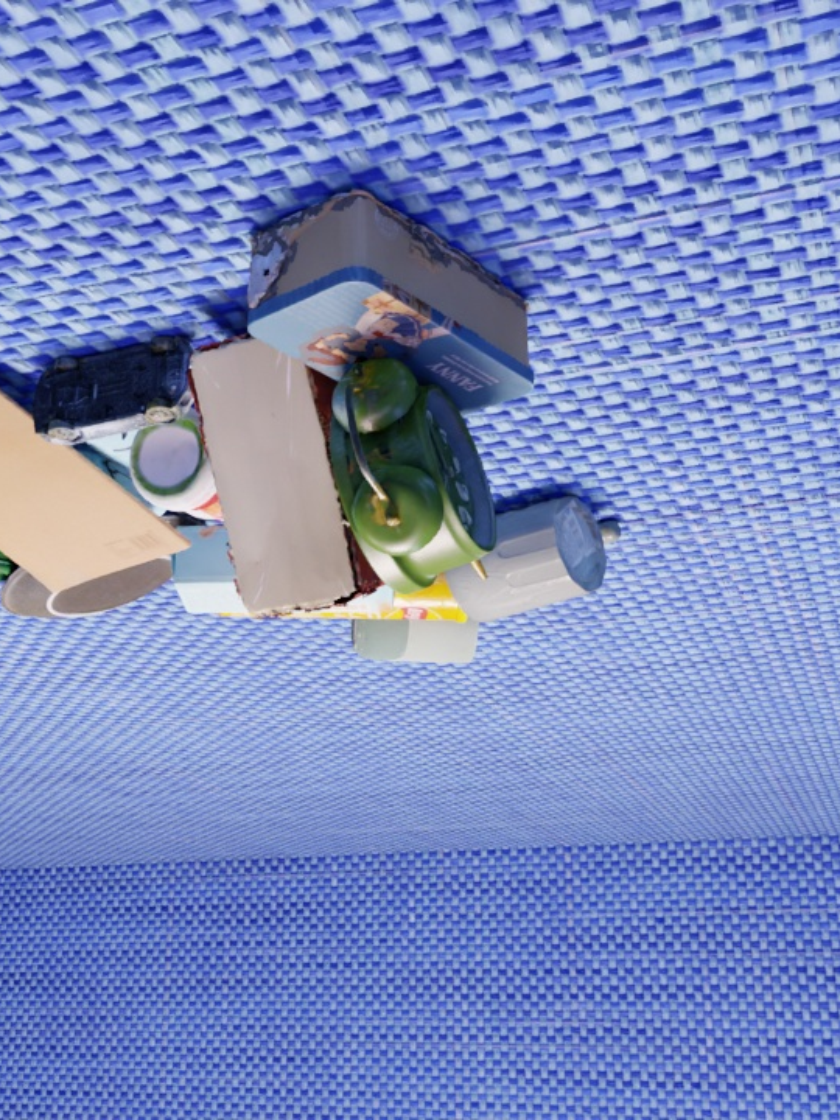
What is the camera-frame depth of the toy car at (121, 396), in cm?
90.2
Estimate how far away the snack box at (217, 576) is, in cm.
112.6
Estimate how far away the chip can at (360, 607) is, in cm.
120.8
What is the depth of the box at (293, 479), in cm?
85.0
